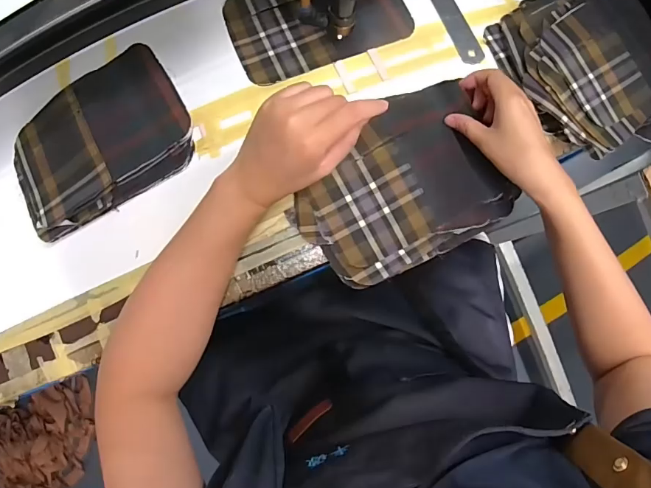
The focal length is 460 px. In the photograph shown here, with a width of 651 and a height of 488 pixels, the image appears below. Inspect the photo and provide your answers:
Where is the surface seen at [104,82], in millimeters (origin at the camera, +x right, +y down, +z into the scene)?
(-236, -163, 414)

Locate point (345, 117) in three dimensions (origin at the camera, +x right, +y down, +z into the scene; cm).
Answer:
(1.5, -10.0, 34.8)

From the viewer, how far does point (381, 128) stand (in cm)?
43.5

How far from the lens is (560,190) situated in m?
0.362

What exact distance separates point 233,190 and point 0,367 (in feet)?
1.104

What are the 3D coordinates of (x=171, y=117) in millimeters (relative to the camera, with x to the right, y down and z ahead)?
(-156, -124, 424)

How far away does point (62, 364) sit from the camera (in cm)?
39.8

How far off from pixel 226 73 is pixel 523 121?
0.986 ft

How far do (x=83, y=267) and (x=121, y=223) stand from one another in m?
0.061

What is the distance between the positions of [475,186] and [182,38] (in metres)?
0.354

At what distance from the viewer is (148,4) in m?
0.316

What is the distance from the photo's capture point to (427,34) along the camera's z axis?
18.20 inches

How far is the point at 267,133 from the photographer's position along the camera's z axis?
0.361 meters

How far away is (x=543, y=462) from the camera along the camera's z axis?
0.868 ft

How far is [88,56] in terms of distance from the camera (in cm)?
43.4

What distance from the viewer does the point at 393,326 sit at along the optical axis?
0.608m

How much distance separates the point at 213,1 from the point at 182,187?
218 mm
